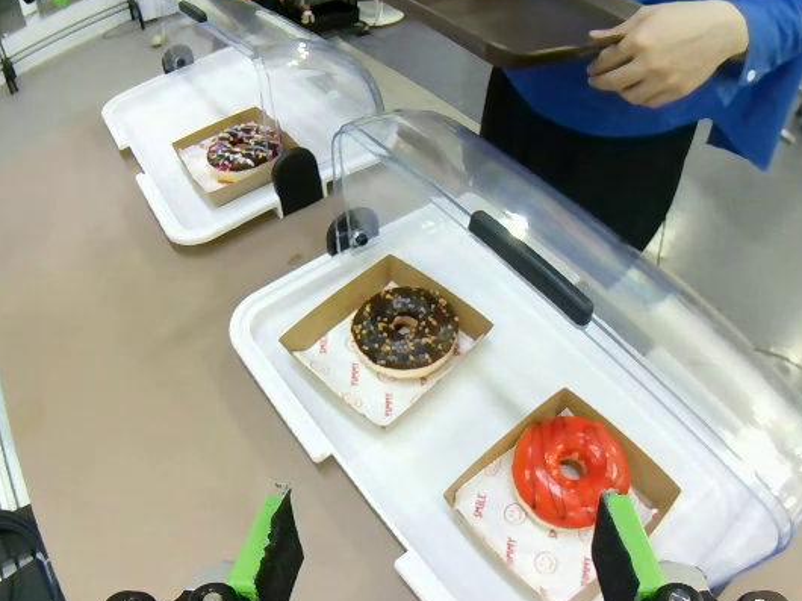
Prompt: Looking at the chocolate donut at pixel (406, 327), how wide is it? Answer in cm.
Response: ~9.3 centimeters.

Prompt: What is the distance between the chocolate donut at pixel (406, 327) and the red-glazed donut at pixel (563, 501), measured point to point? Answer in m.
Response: ~0.201 meters.

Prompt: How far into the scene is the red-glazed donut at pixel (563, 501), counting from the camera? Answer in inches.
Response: ~15.2 inches.

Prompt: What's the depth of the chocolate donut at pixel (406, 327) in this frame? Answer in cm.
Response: ~47.9 centimeters.

